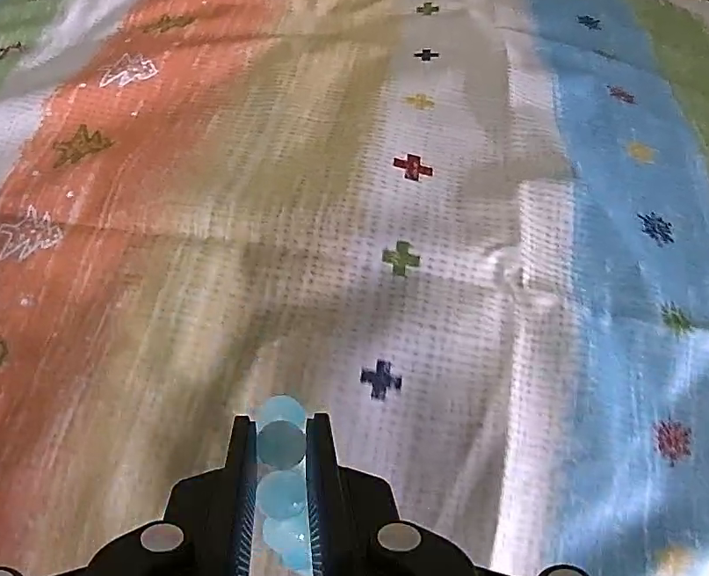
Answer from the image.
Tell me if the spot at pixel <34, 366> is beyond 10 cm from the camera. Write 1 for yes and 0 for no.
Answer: 1
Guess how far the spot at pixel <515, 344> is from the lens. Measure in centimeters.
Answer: 22.6 cm.
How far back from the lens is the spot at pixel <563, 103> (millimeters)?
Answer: 312 mm.
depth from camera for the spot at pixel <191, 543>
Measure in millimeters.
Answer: 72 mm.
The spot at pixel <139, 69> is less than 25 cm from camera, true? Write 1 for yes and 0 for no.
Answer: 0
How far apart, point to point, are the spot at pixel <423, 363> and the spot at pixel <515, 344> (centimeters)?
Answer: 4.2 cm.
